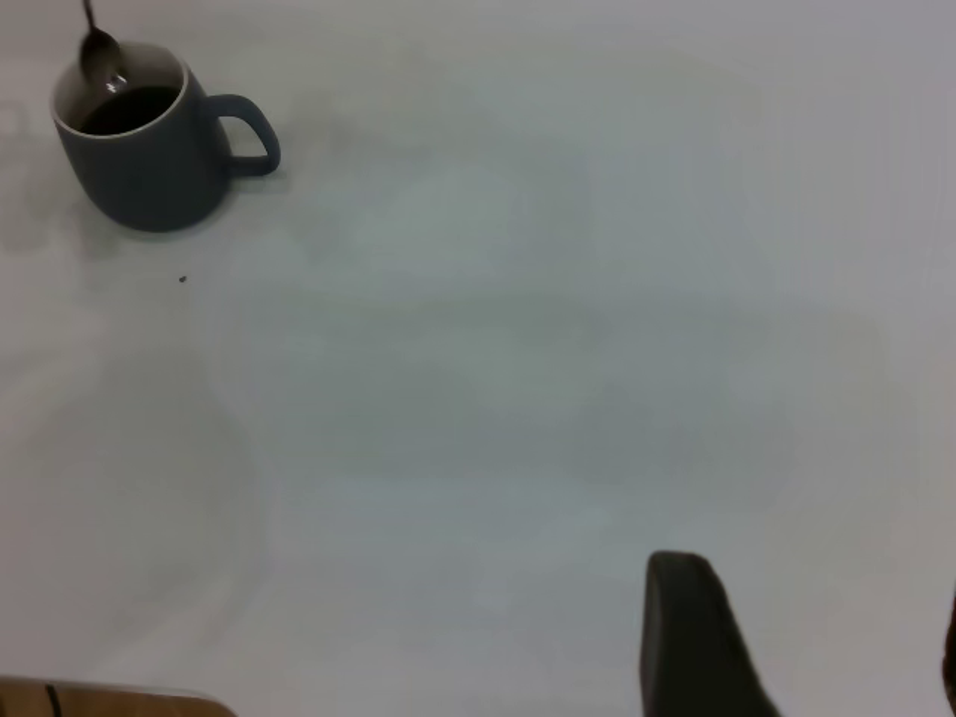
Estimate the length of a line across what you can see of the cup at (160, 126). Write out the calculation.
Real size ≈ 9.4 cm
Edge pixels: (80, 180), (206, 96)
Size in pixels = √((206 - 80)² + (180 - 96)²) = 151 px
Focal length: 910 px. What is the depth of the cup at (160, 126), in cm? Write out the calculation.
Distance from the camera = focal length × real size / size in pixels = 910 × 9.4 / 151 = 56.6 cm
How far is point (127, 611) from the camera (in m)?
0.482
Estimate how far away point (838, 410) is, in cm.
52.6
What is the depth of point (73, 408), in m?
0.540
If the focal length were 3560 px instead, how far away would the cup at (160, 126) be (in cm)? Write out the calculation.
Distance from the camera = focal length × real size / size in pixels = 3560 × 9.4 / 151 = 221.6 cm
